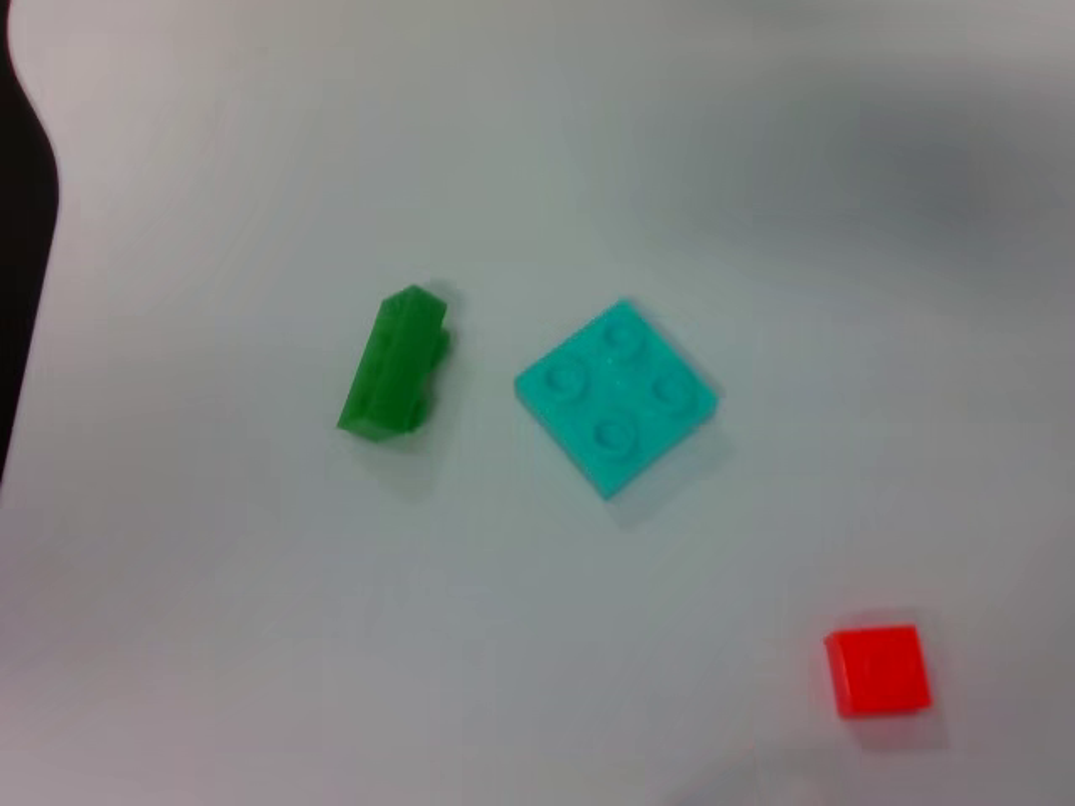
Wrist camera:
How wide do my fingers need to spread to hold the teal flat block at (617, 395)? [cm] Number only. 3.4
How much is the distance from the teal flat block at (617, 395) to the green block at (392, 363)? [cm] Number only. 4.8
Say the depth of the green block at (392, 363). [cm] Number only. 21.4
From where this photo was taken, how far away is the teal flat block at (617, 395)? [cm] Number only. 21.6
